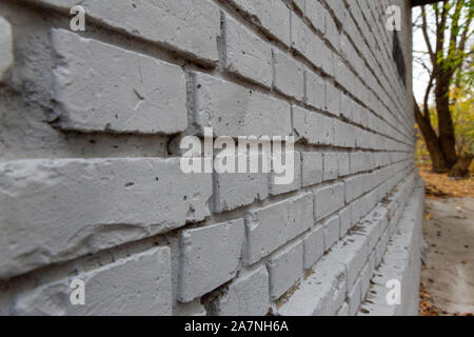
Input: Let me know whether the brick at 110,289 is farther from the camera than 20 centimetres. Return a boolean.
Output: True
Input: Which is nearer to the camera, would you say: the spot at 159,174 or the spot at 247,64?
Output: The spot at 159,174
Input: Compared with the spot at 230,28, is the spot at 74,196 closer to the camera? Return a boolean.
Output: True
